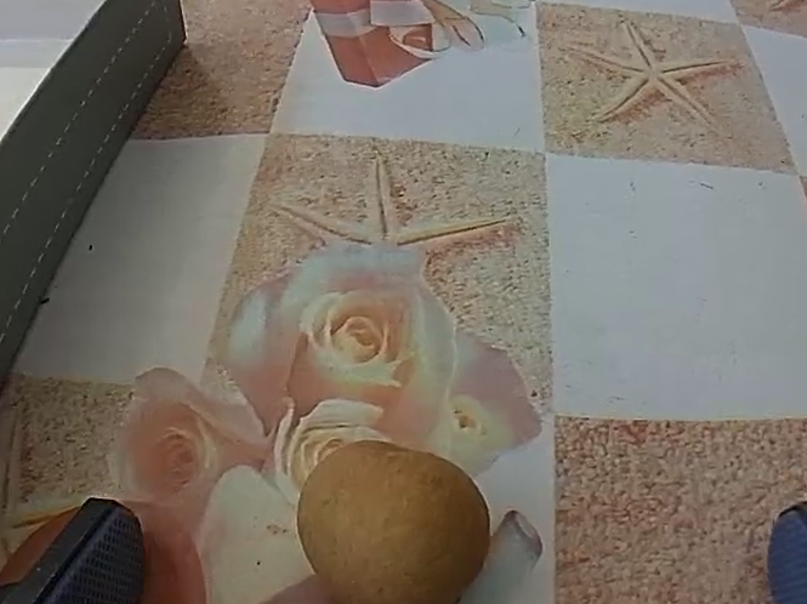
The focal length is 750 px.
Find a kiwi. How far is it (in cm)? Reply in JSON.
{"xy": [396, 528], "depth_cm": 9.5}
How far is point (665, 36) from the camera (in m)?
0.20
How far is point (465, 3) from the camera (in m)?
0.20
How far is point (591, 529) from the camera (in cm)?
11.6
